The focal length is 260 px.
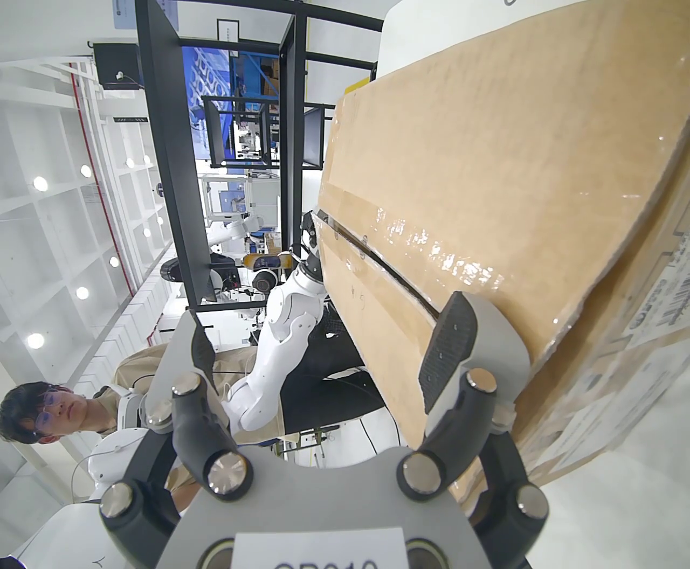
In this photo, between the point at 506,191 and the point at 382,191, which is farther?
the point at 382,191

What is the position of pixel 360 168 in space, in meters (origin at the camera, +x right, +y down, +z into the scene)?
(0.019, -0.093, 0.208)

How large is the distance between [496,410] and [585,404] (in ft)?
0.220

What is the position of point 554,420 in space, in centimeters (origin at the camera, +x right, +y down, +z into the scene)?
(8.7, 5.3, 10.0)

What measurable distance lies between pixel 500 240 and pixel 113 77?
4486mm

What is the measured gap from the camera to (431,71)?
12.7 cm

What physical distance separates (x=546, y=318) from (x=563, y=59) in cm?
7.9

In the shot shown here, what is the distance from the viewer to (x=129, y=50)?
2676mm

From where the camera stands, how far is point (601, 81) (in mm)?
62

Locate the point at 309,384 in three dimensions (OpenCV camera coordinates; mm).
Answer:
(-85, 305, 807)

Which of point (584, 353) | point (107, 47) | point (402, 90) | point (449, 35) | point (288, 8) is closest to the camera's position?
point (584, 353)

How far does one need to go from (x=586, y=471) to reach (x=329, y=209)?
33.7cm

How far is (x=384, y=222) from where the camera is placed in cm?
17.2

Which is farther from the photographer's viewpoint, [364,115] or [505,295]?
[364,115]

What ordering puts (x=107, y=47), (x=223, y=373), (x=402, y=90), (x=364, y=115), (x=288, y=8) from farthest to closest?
(x=107, y=47), (x=223, y=373), (x=288, y=8), (x=364, y=115), (x=402, y=90)

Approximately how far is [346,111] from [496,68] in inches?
6.91

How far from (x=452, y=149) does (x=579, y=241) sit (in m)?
0.069

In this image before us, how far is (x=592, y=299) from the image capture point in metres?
0.076

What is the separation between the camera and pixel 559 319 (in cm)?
7.5

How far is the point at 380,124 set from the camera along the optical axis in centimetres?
17.9

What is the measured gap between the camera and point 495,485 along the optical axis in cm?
6.8

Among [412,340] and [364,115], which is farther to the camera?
[364,115]

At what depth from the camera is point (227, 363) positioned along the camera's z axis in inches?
36.14
